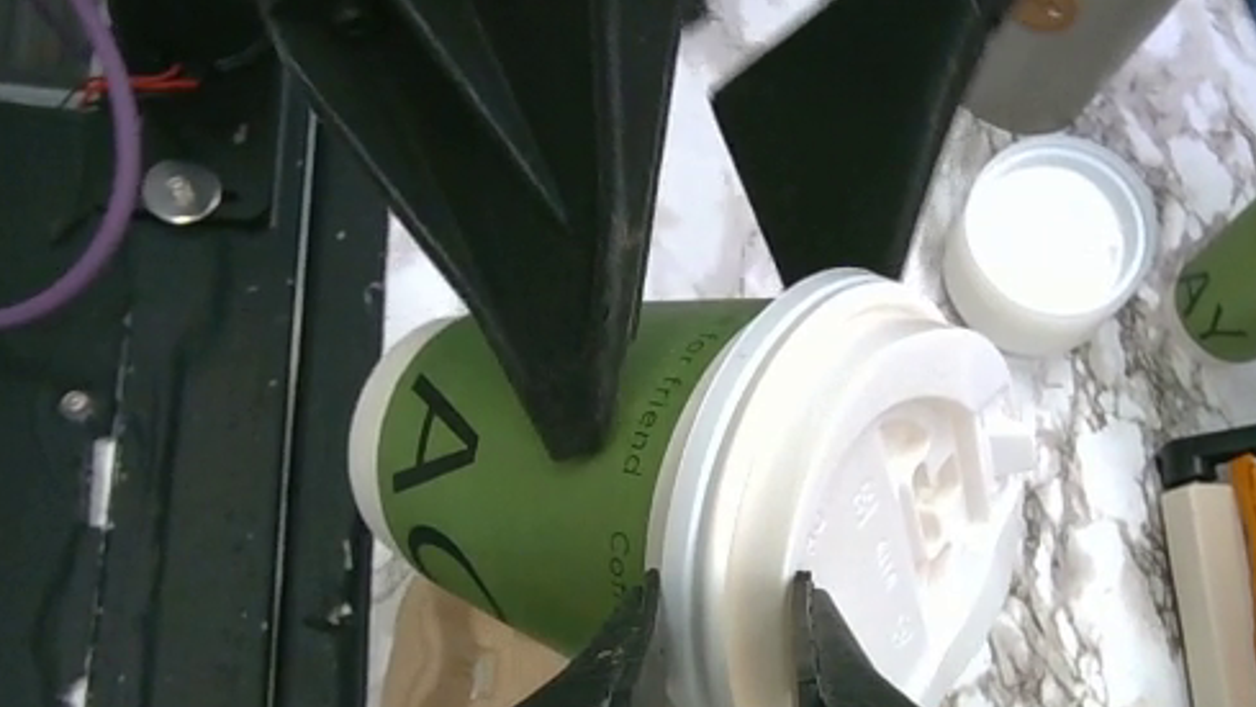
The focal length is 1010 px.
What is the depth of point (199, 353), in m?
0.42
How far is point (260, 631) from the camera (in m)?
0.40
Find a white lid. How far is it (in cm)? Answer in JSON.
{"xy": [1049, 255], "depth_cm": 49.1}
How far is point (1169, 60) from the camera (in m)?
0.62
